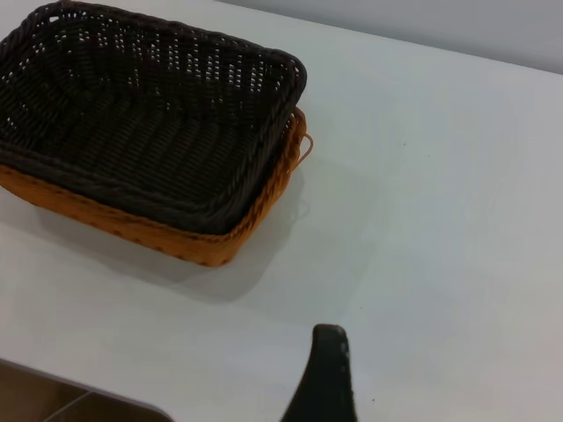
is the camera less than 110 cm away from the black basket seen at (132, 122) yes
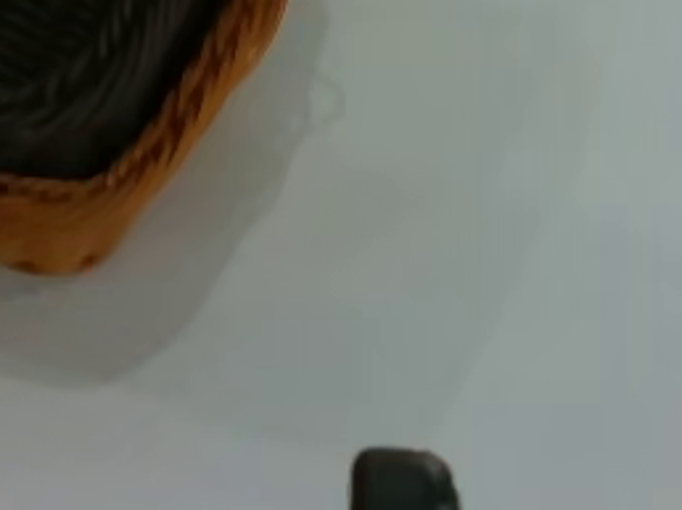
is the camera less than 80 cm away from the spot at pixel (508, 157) yes
